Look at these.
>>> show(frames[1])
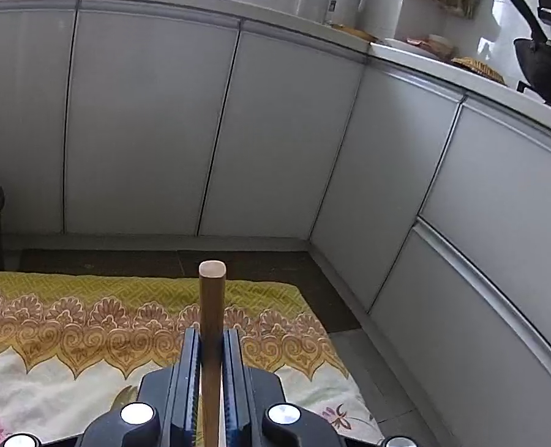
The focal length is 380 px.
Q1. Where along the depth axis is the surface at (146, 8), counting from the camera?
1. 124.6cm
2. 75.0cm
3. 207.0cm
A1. 2.

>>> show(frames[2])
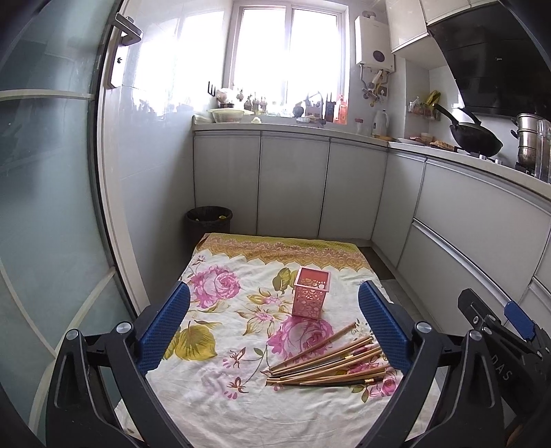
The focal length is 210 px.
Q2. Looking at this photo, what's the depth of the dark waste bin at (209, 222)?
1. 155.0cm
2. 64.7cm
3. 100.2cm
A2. 3.

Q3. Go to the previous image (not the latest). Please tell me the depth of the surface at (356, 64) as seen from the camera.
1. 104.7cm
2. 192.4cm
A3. 1.

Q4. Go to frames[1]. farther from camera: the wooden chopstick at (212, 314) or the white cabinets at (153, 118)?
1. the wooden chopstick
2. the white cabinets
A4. 2.

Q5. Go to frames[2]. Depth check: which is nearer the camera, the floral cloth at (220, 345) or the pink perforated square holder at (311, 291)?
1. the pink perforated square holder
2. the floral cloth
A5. 2.

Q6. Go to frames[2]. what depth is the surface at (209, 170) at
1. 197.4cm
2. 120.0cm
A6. 2.

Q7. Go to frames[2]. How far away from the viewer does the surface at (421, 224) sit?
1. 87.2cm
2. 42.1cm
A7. 1.

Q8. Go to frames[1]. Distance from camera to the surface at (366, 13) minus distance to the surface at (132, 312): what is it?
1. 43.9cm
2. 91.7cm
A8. 2.

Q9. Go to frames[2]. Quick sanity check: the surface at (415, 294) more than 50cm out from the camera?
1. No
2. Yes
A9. 2.

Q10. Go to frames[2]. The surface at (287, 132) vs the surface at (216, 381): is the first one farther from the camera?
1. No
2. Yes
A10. 2.

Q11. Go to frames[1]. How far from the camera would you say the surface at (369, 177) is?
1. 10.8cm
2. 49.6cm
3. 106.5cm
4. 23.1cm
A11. 3.

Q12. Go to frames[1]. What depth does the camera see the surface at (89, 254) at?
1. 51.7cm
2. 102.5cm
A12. 2.

